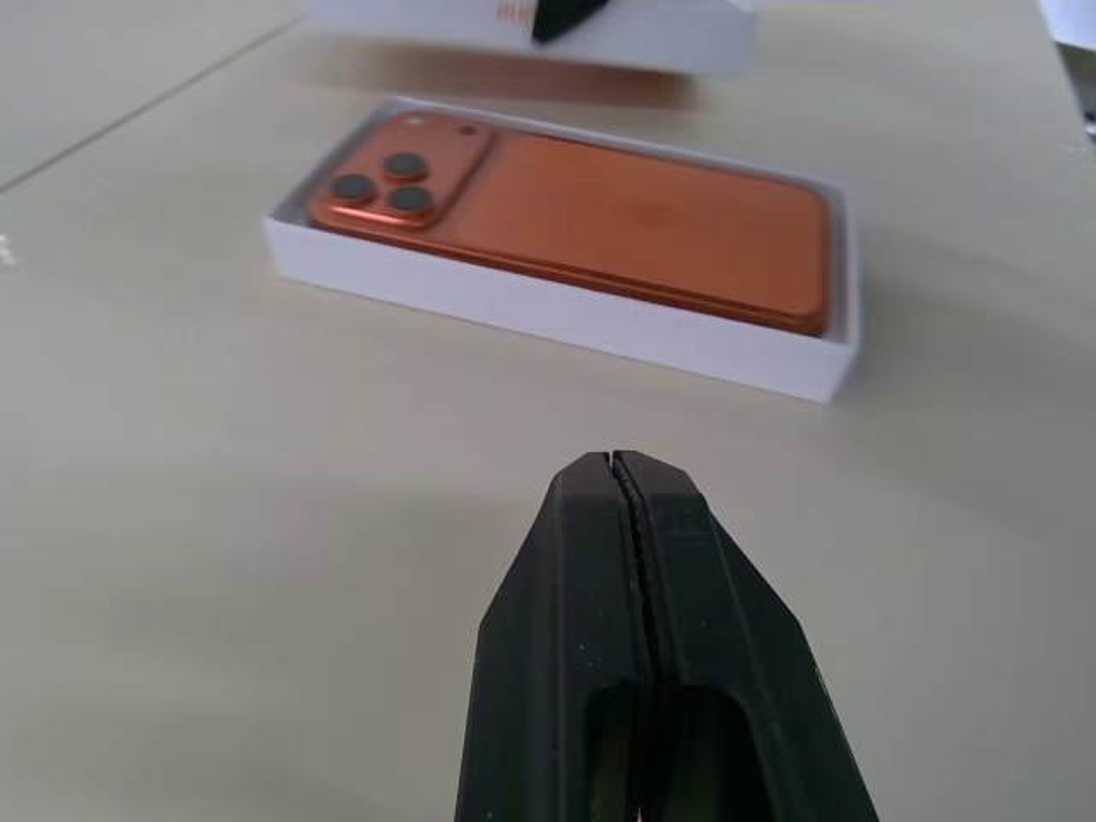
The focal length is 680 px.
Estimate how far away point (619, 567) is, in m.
0.07
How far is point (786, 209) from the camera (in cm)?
22.0
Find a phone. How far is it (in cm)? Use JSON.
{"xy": [656, 230], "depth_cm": 20.7}
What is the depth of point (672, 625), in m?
0.06
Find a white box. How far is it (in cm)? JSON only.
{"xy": [713, 346], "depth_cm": 19.0}
